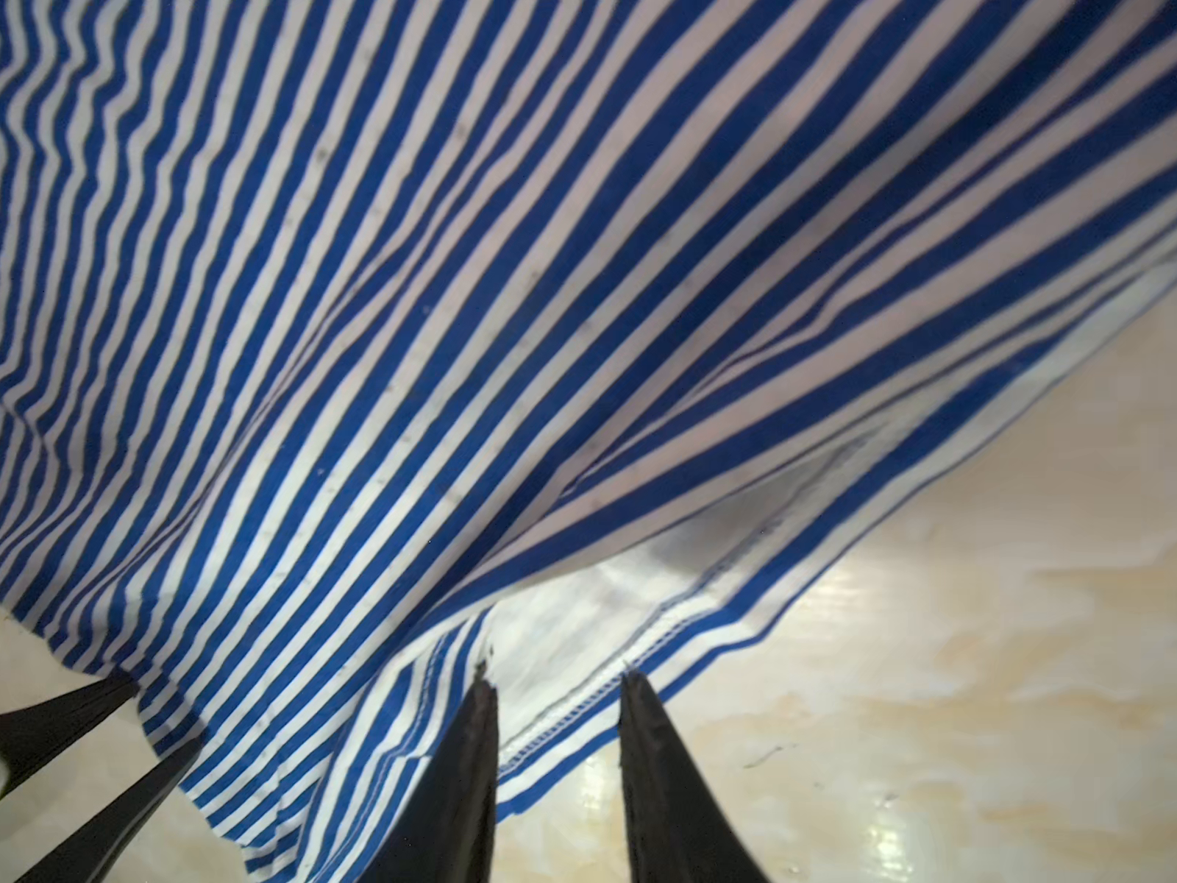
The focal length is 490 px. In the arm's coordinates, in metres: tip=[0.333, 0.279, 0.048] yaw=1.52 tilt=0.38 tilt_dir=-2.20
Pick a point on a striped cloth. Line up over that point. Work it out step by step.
Striped cloth: pixel (367, 305)
Where the gripper would land: (609, 600)
Gap right in the image ≈ -0.066 m
Gap up in the image ≈ 0.070 m
Image right, in the arm's axes = (cos(yaw), sin(yaw)) = (cos(1.52), sin(1.52)) = (0.051, 0.999)
Image up, in the arm's axes = (-sin(yaw), cos(yaw)) = (-0.999, 0.051)
Move = gap right * image right + gap up * image up = -0.066 * (0.051, 0.999) + 0.070 * (-0.999, 0.051) = (-0.073, -0.062) m
Goal = tip + move = (0.333, 0.279) + (-0.073, -0.062) = (0.260, 0.217) m
Length of the move = sqrt((-0.073)^2 + (-0.062)^2) = 0.096 m
Lined up before moving (within 0.02 m)? 0.096 >= 0.02, so no
